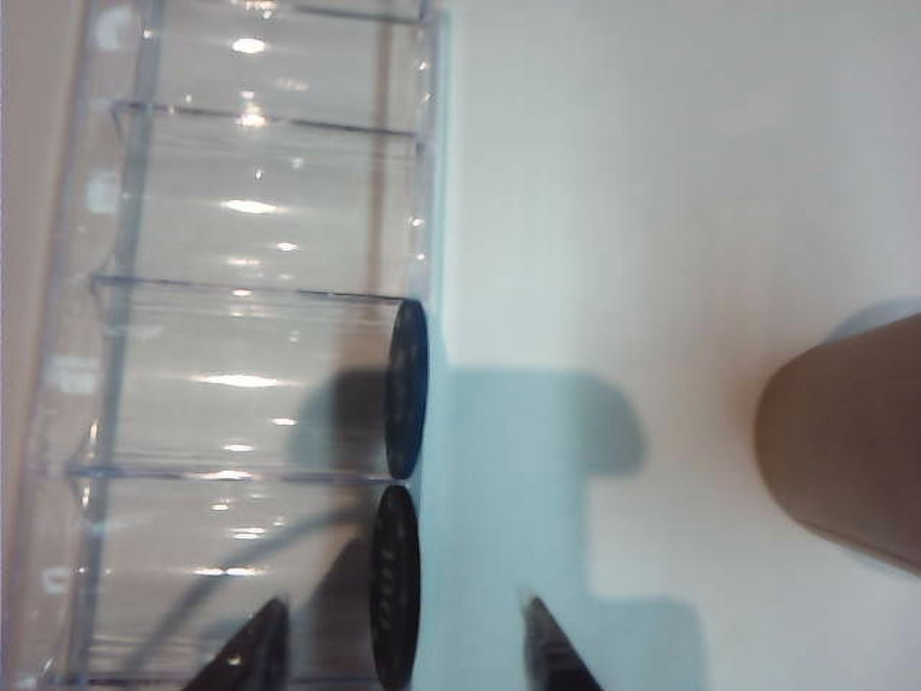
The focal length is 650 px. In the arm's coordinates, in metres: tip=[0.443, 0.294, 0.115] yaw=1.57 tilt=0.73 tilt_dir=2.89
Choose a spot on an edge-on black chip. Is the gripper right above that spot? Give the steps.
Edge-on black chip: pixel (393, 576)
Where the gripper would land: (389, 562)
Gap right in the picture ≈ 0.001 m
Gap up in the picture ≈ -0.003 m
Picture right, in the arm's axes = (cos(yaw), sin(yaw)) = (cos(1.57), sin(1.57)) = (0.001, 1.000)
Picture up, in the arm's axes = (-sin(yaw), cos(yaw)) = (-1.000, 0.001)
Move = gap right × picture right + gap up × picture up = 0.001 × (0.001, 1.000) + (-0.003) × (-1.000, 0.001) = (0.003, 0.001) m
Target = tip + move = (0.443, 0.294) + (0.003, 0.001) = (0.446, 0.295) m
Length of the move = √(0.003² + 0.001²) = 0.003 m
Lined up (within 0.02 m)? 0.003 < 0.02, so yes
